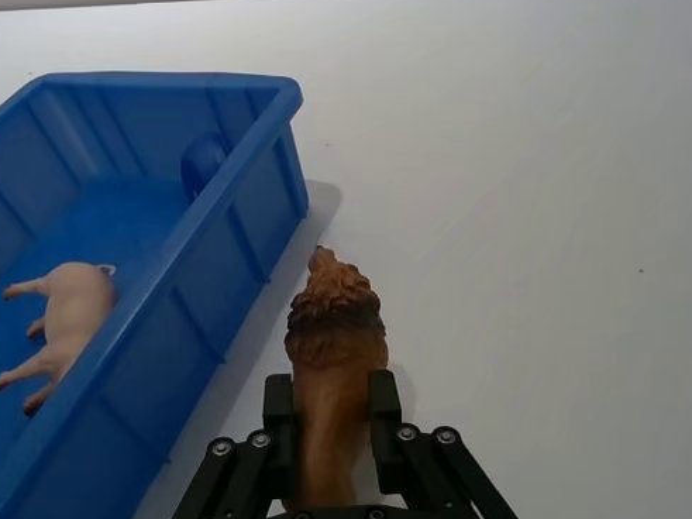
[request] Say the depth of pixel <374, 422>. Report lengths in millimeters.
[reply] Approx. 156 millimeters
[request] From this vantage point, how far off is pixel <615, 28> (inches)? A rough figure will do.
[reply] Approx. 15 inches
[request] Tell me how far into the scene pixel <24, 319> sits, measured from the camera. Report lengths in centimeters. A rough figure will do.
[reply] Approx. 28 centimeters
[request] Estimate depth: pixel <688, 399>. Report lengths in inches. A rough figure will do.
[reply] Approx. 8 inches
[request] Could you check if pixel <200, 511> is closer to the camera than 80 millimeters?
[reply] Nope
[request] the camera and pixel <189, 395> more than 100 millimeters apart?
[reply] Yep
